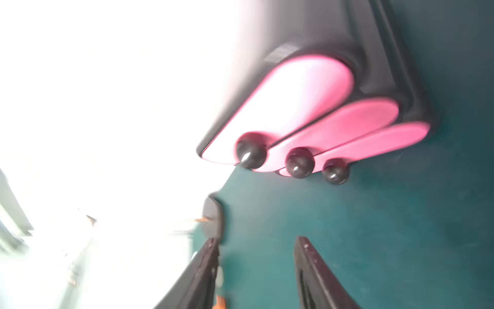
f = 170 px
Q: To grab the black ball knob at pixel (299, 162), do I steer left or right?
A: Easy: right.
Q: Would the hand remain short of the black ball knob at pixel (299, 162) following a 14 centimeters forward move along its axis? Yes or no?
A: No.
